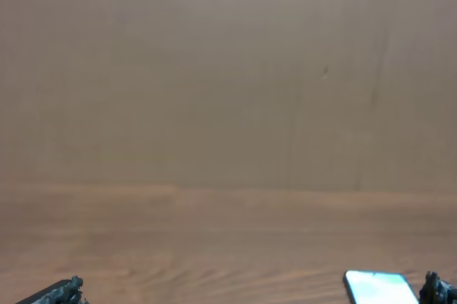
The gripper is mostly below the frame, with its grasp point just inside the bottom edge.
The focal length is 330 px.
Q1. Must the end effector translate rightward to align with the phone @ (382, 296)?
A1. yes

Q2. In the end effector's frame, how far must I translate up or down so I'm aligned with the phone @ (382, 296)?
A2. 21 cm down

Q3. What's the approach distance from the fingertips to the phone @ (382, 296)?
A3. 21 cm

